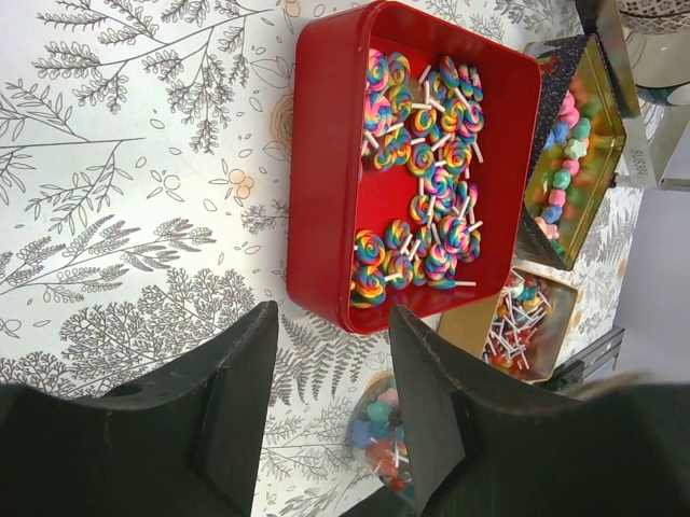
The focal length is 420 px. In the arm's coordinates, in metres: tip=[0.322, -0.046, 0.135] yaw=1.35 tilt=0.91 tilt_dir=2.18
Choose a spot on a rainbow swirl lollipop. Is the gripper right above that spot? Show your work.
Rainbow swirl lollipop: at (377, 72)
Where the gripper would land: (196, 253)
Error right in the picture ≈ 0.118 m
Error up in the picture ≈ 0.104 m
Picture right, in the arm's axes = (cos(yaw), sin(yaw)) = (cos(1.35), sin(1.35)) = (0.219, 0.976)
Picture up, in the arm's axes = (-sin(yaw), cos(yaw)) = (-0.976, 0.219)
Move = error right × picture right + error up × picture up = 0.118 × (0.219, 0.976) + 0.104 × (-0.976, 0.219) = (-0.076, 0.138) m
New position = tip + move = (0.322, -0.046) + (-0.076, 0.138) = (0.246, 0.092) m
Distance to move = √((-0.076)² + 0.138²) = 0.158 m
Lined up (within 0.02 m)? 0.158 ≥ 0.02, so no
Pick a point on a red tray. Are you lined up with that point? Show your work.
Red tray: at (334, 205)
Where the gripper would land: (196, 253)
Error right in the picture ≈ 0.060 m
Error up in the picture ≈ 0.027 m
Picture right, in the arm's axes = (cos(yaw), sin(yaw)) = (cos(1.35), sin(1.35)) = (0.219, 0.976)
Picture up, in the arm's axes = (-sin(yaw), cos(yaw)) = (-0.976, 0.219)
Move = error right × picture right + error up × picture up = 0.060 × (0.219, 0.976) + 0.027 × (-0.976, 0.219) = (-0.013, 0.064) m
New position = tip + move = (0.322, -0.046) + (-0.013, 0.064) = (0.309, 0.018) m
Distance to move = √((-0.013)² + 0.064²) = 0.065 m
Lined up (within 0.02 m)? 0.065 ≥ 0.02, so no
